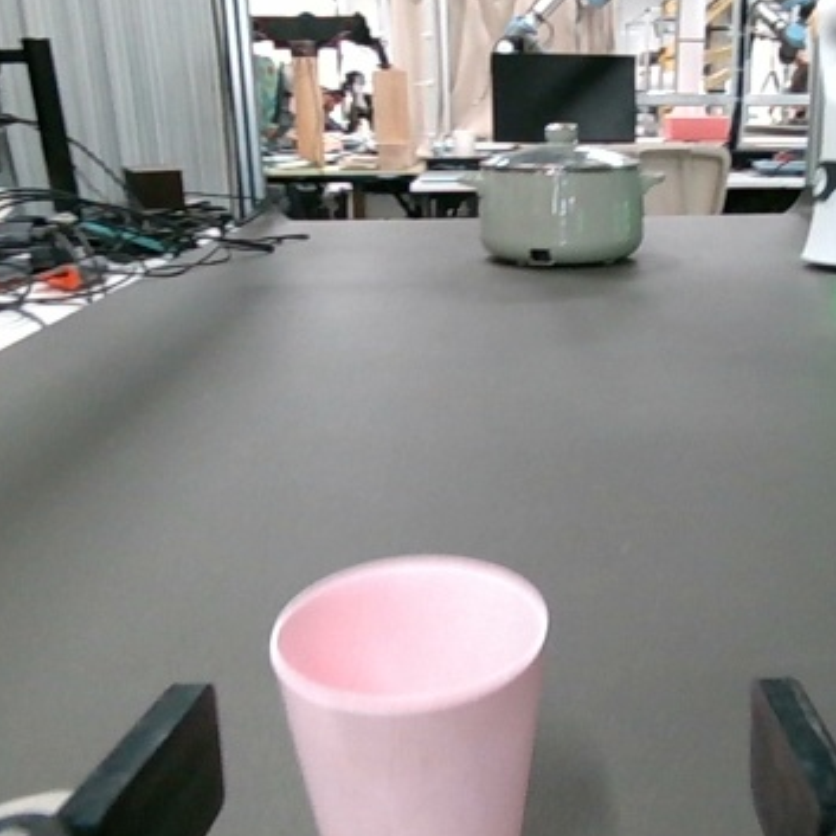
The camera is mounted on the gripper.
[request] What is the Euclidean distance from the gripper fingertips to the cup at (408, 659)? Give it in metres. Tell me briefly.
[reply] About 0.129 metres straight-line.
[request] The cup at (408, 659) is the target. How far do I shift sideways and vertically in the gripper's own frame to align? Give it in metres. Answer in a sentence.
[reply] It's 0.034 metres left and 0.030 metres down.
